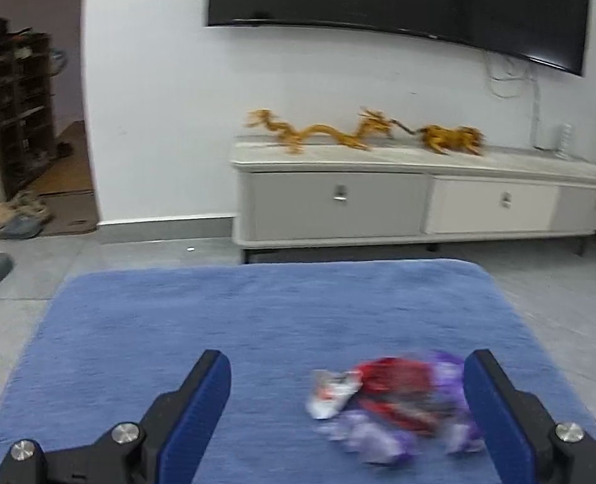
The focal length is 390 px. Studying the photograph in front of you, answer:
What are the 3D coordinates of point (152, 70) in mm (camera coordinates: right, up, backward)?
(-527, 597, -1206)

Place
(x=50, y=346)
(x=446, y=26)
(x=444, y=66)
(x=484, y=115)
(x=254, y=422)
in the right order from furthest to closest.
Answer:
1. (x=484, y=115)
2. (x=444, y=66)
3. (x=446, y=26)
4. (x=50, y=346)
5. (x=254, y=422)

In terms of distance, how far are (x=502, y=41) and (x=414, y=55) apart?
0.367m

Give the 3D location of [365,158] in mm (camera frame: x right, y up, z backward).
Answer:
(209, 263, -1184)

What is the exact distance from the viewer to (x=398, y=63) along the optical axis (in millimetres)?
1281

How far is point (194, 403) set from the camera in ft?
0.298

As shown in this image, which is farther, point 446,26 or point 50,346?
point 446,26

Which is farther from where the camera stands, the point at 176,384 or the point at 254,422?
the point at 176,384

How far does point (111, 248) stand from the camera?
1.454 meters

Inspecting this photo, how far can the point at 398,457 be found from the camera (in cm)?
24.5

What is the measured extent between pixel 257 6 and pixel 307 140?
0.495 meters

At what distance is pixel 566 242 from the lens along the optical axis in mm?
1593

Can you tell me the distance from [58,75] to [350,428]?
3.524 meters

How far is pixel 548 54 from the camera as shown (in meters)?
1.214

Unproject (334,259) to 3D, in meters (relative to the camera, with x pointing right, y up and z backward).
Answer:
(0.133, -0.062, -1.395)

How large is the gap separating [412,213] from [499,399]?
1.226 metres

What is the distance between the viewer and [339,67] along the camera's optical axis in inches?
50.13

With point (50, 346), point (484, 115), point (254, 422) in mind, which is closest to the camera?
point (254, 422)

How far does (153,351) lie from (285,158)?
859 millimetres

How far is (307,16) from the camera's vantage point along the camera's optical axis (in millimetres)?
1115

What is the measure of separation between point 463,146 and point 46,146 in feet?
9.804

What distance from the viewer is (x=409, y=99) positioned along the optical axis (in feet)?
4.427
